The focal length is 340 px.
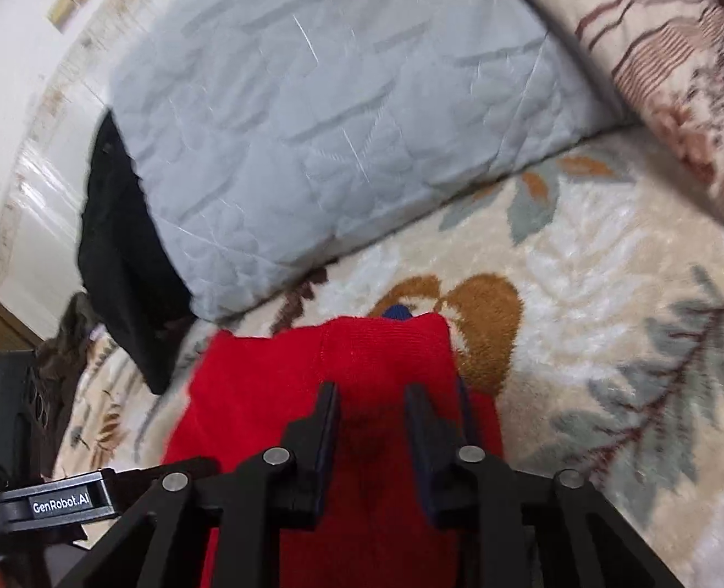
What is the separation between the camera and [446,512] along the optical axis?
0.211 feet

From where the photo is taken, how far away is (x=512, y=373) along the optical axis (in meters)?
0.142

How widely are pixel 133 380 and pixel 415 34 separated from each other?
54.6cm

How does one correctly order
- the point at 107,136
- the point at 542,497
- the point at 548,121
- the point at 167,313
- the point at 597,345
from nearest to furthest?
the point at 542,497, the point at 597,345, the point at 548,121, the point at 167,313, the point at 107,136

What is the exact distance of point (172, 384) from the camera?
32.8cm

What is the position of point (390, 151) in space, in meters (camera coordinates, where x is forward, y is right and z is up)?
(0.221, 0.020, 0.100)

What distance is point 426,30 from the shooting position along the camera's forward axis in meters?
0.191

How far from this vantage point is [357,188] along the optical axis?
23.5 centimetres

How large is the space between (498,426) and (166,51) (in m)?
0.398

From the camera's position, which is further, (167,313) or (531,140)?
(167,313)

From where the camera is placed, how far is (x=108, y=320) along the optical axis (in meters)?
0.328

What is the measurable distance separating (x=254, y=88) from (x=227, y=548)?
286 mm

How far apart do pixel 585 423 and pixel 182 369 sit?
1.218 feet

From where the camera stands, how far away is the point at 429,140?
0.215 metres

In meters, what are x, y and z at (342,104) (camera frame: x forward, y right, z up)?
(0.217, -0.014, 0.137)

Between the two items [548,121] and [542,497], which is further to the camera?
[548,121]

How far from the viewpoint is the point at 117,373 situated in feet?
1.463

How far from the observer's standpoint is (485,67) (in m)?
0.187

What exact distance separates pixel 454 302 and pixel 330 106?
16.3cm

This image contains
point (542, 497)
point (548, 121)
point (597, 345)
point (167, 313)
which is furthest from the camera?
point (167, 313)

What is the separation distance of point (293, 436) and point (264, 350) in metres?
0.104

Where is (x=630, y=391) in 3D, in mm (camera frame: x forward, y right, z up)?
(101, 109, -39)
